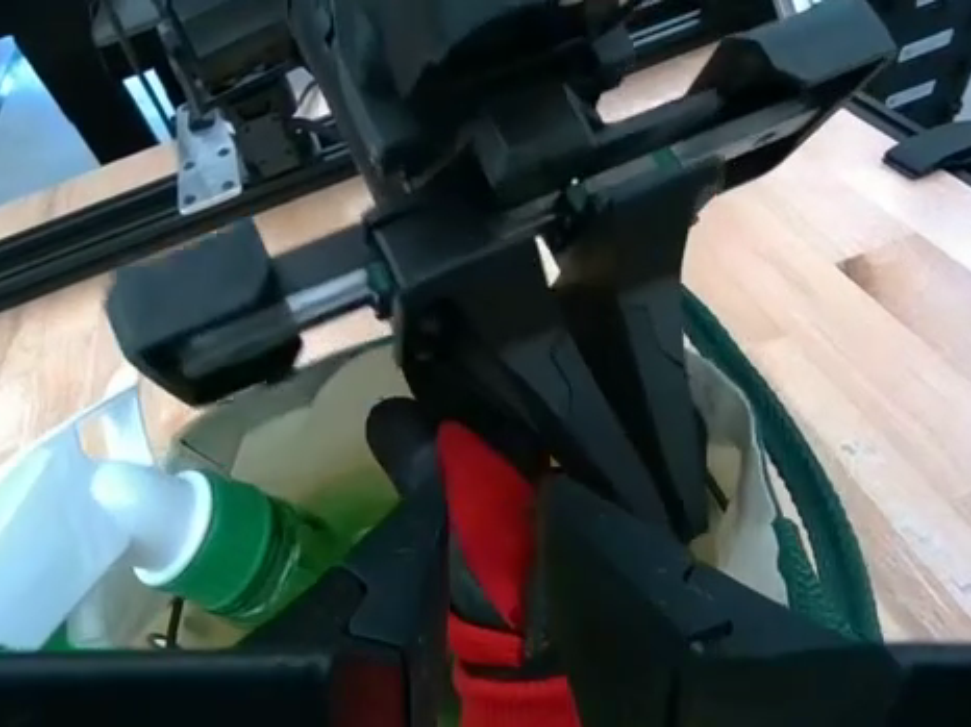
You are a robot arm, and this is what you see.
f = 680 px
If you numbered the bottle at x=234, y=550 and the glove from left to right, which would get number 1: the glove or the bottle at x=234, y=550?
=> the bottle
The arm sets a ruler down so it separates the bottle at x=234, y=550 from the glove. Which side of the ruler is the bottle at x=234, y=550 on in the image, left or right?
=> left
A scanner reads this picture one horizontal line at a time, beginning with the top line. Which of the bottle at x=234, y=550 or the glove does it reach first?
=> the bottle
